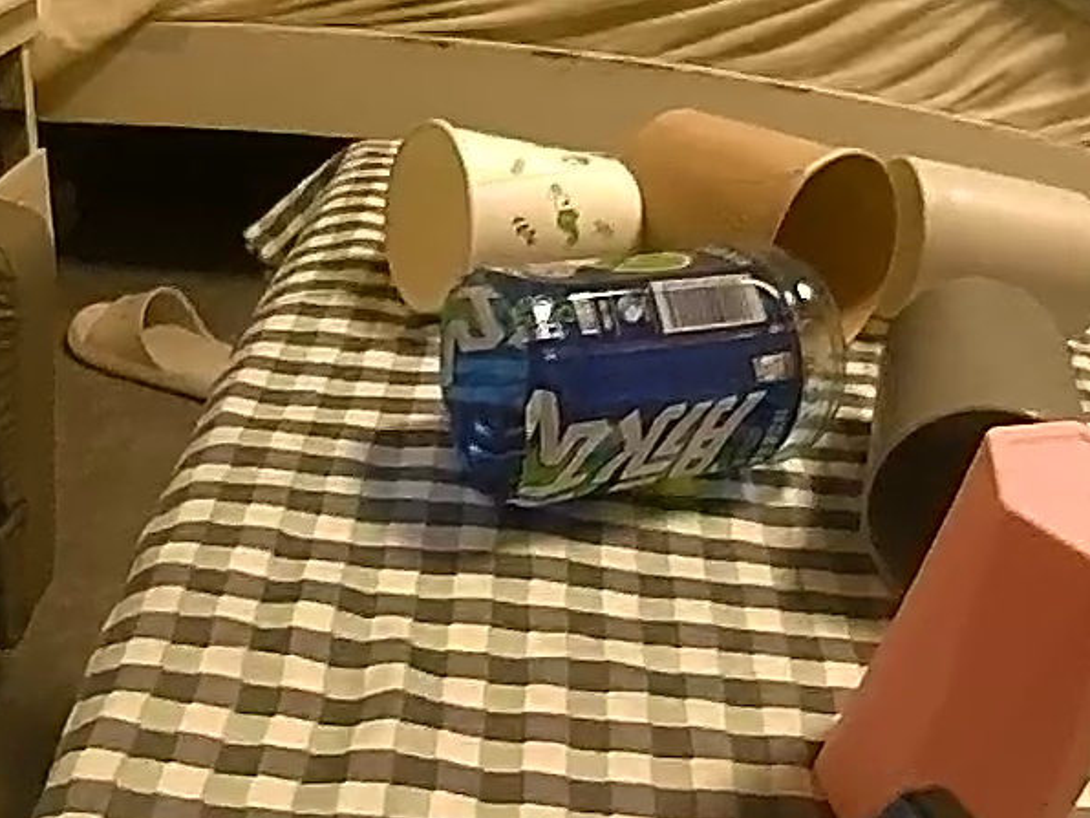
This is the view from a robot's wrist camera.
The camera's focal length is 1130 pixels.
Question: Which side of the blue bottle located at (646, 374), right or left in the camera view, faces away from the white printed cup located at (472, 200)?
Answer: right

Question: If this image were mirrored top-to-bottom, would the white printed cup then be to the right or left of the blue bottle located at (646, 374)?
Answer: left

